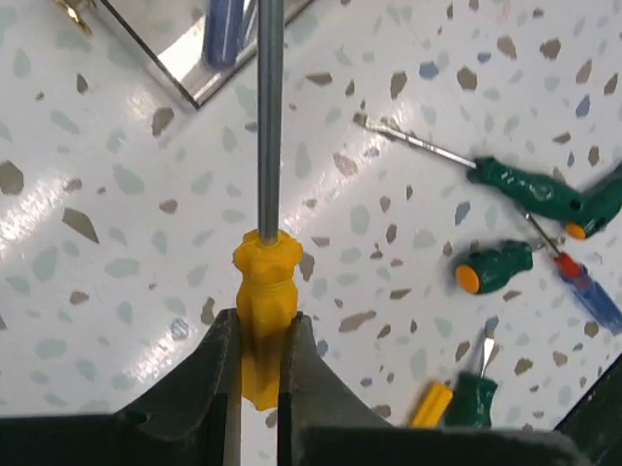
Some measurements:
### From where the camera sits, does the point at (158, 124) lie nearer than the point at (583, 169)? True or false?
true

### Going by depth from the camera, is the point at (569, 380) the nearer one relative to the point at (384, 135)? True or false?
false

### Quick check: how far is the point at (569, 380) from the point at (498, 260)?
about 0.176 m

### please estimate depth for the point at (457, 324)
about 0.384 m

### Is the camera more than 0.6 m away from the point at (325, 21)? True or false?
false

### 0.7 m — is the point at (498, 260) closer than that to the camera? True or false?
true

